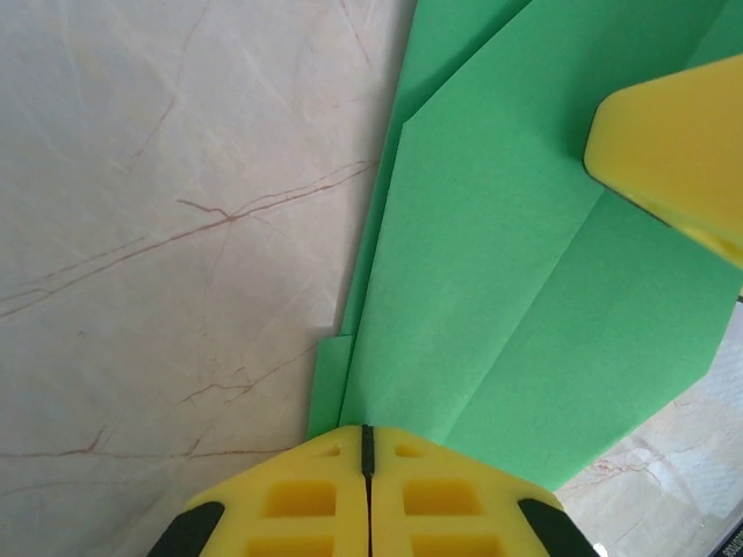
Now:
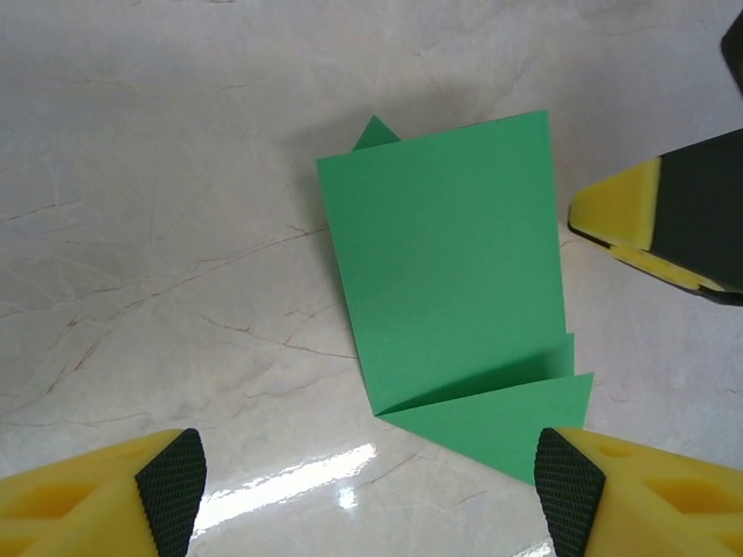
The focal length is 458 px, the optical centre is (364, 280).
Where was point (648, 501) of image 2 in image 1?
on the gripper
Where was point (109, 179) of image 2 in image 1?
out of view
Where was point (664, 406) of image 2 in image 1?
[722, 399]
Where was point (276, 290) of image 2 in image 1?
[160, 353]
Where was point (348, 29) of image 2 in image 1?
out of view
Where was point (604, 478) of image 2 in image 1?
on the gripper
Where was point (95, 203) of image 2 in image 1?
out of view
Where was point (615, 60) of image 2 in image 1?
out of view
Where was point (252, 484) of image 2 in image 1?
out of view
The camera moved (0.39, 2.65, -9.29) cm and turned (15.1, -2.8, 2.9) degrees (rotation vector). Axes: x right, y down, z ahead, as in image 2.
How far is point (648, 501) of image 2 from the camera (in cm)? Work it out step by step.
In image 1: it moves with the camera, so can't triangulate
Estimated depth ≈ 6.1 cm
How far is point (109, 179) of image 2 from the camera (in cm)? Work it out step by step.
In image 1: out of view, so can't triangulate
Estimated depth ≈ 13.1 cm
